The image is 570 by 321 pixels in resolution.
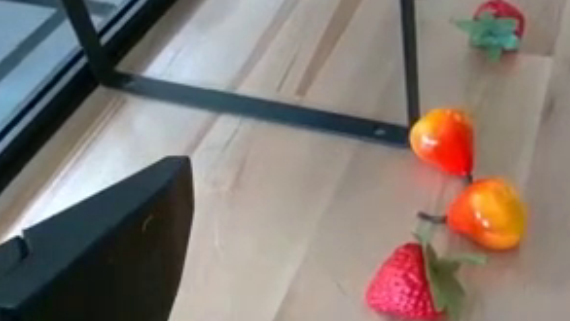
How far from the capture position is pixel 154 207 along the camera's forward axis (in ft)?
0.299

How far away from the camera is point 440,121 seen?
0.309 m

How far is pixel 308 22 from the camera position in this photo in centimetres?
42.8

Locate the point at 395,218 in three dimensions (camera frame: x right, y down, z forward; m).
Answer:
(0.054, 0.028, 0.308)

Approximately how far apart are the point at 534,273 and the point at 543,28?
0.580 feet

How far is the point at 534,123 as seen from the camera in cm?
33.0

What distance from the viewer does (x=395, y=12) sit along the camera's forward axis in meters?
0.418

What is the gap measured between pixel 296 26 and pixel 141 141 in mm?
131

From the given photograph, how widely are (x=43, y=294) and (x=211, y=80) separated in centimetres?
34.4

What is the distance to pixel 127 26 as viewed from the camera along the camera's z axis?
0.439 m

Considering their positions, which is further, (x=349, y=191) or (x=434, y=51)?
(x=434, y=51)

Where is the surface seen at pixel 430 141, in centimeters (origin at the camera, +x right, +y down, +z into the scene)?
(7.3, -1.0, 31.0)

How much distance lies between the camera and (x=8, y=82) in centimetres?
186.4

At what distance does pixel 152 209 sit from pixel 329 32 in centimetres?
34.2

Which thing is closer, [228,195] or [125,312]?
[125,312]

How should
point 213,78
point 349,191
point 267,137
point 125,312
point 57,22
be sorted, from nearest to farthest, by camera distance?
point 125,312, point 349,191, point 267,137, point 213,78, point 57,22

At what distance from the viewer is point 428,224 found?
301 mm

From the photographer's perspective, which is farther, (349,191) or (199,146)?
(199,146)

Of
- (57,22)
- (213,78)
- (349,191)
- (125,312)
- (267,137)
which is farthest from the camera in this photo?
(57,22)

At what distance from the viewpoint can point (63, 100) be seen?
1.324ft

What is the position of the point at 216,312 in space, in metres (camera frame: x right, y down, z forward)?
(-0.030, 0.067, 0.294)

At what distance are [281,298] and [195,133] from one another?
125 millimetres

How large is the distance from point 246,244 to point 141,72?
0.163m
